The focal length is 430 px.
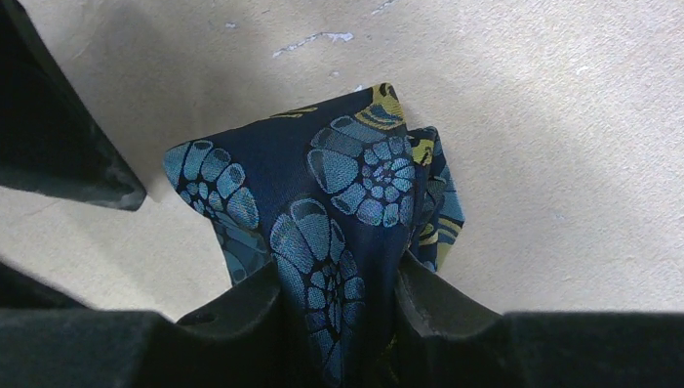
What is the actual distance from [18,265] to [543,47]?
9.52 inches

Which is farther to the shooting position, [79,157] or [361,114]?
[79,157]

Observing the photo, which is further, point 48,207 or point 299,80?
point 48,207

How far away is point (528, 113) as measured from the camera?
0.154m

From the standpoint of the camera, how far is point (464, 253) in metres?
0.171

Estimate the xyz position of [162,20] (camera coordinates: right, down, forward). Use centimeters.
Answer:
(-6.8, -6.5, 15.9)

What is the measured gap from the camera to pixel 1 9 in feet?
0.351

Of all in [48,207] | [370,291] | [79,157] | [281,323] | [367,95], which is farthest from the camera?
[48,207]

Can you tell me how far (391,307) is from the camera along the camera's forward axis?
9.8cm

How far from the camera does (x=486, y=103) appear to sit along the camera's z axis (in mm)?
155

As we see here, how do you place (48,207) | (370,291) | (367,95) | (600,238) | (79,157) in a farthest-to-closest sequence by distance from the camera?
(48,207) > (600,238) > (79,157) > (367,95) > (370,291)

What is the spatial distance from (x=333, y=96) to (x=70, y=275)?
146 millimetres

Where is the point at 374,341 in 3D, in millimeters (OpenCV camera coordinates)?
(8, 34, 98)

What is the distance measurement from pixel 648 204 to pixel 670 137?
0.026 meters

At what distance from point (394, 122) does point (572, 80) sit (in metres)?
0.082

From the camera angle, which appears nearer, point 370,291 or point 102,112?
point 370,291

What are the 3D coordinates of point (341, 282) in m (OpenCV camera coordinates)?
(0.000, 0.020, 0.098)

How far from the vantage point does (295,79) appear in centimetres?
16.0

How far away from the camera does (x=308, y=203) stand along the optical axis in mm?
99

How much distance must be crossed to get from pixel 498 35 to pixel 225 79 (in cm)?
10.2

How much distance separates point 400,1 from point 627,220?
12.0 centimetres

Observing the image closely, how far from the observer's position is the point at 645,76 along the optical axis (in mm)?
147

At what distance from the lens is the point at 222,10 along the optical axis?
0.512ft
